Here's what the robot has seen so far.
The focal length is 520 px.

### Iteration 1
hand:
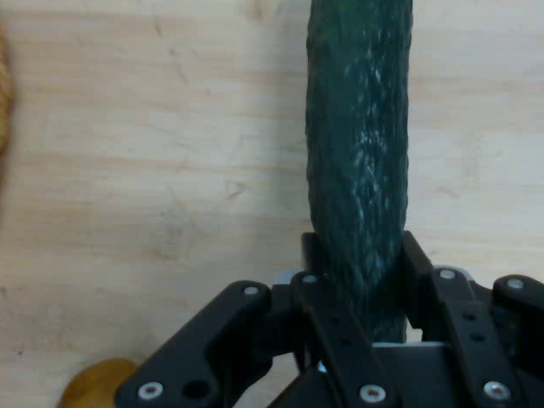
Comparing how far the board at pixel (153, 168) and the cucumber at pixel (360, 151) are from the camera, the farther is the board.
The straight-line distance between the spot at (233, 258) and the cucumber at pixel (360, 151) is 3.6 inches.
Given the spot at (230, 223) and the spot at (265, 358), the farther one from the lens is the spot at (230, 223).

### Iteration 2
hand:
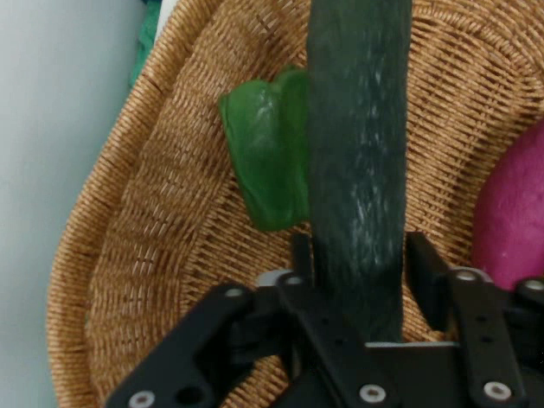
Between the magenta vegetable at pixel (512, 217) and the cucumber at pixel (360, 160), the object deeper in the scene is the magenta vegetable.
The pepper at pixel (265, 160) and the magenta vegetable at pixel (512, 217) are 5.0 inches apart.
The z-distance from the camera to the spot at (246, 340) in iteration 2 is 5.5 inches.
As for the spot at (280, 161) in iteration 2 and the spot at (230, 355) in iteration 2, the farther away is the spot at (280, 161) in iteration 2.
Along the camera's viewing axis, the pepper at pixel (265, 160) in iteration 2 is 11.0 inches out.
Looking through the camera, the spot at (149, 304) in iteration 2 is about 12.2 inches away.
